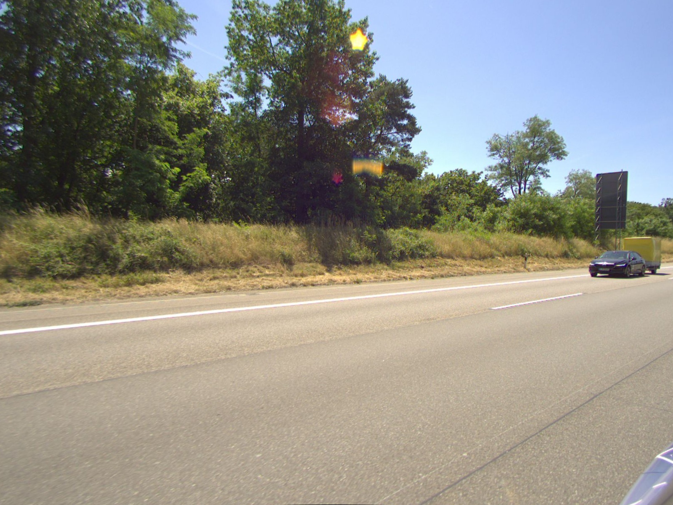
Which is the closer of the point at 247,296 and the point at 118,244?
the point at 247,296

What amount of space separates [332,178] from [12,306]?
20.5m

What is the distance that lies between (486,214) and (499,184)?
25.3m

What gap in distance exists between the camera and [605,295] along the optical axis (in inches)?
513

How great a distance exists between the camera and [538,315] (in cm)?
896

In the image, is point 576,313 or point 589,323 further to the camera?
point 576,313

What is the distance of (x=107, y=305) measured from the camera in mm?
10515

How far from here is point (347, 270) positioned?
19.0m

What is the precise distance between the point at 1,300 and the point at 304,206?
20.5m

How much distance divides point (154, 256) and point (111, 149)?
43.8ft

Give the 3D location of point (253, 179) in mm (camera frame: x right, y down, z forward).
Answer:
(-5213, -4420, 26272)

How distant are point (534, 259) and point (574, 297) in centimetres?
1992

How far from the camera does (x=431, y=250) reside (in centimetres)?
2432

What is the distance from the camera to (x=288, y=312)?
9342 millimetres

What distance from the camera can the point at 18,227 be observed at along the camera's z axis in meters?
12.8

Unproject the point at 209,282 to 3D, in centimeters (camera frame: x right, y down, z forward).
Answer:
(-438, 98, 1435)

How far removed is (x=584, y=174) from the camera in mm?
57965

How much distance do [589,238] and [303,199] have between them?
33.9m

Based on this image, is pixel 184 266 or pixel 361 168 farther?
pixel 361 168

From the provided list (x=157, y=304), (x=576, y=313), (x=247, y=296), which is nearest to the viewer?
(x=576, y=313)

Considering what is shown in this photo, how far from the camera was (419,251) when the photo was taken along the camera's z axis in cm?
2353

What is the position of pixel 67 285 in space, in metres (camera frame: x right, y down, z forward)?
(-7.77, 0.93, 12.03)

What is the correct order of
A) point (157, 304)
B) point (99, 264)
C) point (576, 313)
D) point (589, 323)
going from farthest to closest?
point (99, 264)
point (157, 304)
point (576, 313)
point (589, 323)
